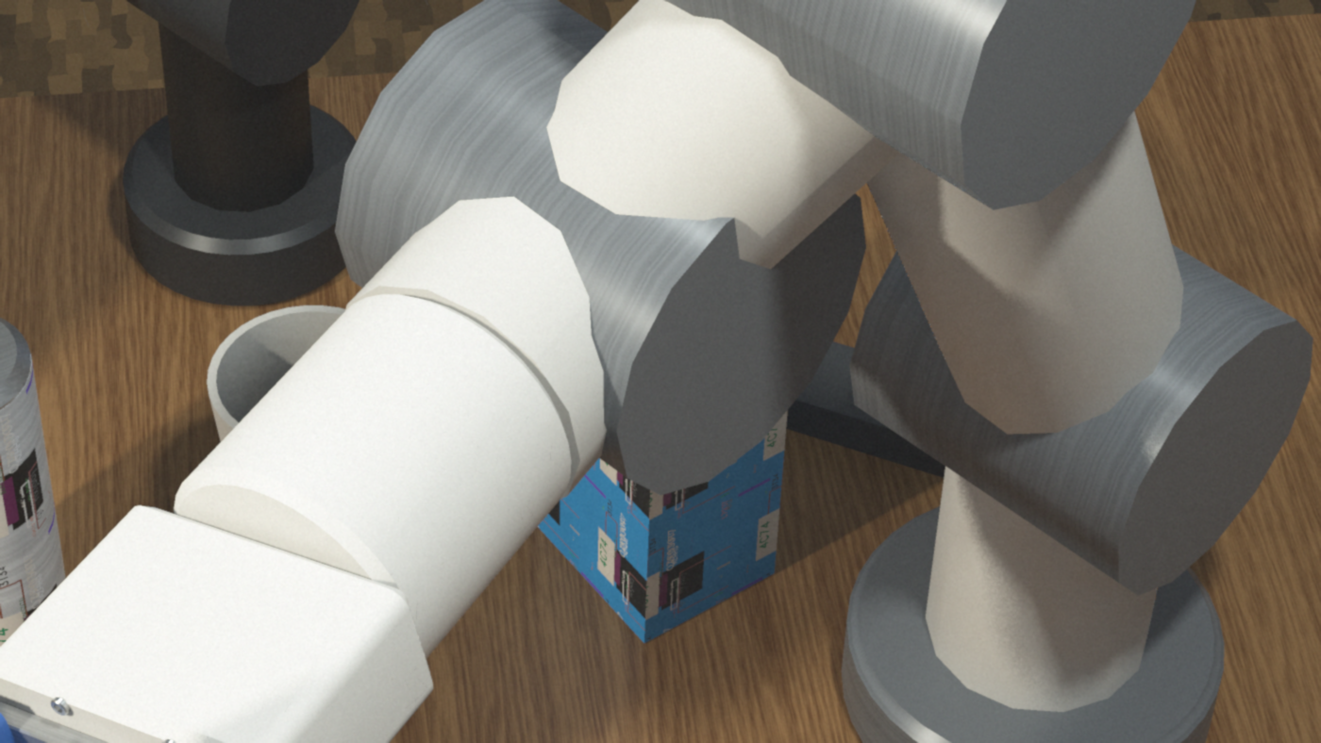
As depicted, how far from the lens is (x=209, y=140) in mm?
1217

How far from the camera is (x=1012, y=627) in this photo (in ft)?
3.472

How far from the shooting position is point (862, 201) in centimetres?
130.8

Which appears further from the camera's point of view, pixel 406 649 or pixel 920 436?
pixel 920 436

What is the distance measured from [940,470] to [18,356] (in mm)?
346

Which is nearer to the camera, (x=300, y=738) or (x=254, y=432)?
(x=300, y=738)

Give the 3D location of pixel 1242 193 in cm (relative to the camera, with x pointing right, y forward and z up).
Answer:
(23.4, 131.7, 7.2)

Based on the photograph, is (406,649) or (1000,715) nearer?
(406,649)

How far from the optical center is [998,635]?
1.065 m

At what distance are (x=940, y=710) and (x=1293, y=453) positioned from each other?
213 millimetres

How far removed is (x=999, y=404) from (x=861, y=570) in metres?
0.177

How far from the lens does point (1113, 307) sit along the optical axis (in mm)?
918

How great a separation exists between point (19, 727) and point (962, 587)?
1.256 ft

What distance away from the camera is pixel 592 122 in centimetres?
83.5

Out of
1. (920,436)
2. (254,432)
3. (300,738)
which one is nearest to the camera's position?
(300,738)

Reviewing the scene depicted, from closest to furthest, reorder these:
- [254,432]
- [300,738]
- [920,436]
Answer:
[300,738] → [254,432] → [920,436]

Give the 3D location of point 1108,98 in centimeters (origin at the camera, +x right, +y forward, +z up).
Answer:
(11.0, 80.2, 6.7)

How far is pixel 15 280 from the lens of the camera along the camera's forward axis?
1.262 m

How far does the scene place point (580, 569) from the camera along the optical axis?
1.164 metres

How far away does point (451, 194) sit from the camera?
0.856 m

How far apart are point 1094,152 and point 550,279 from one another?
14.0 cm

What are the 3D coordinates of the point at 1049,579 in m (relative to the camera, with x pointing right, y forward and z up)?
(0.123, 1.037, -0.066)

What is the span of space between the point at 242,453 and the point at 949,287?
8.44 inches
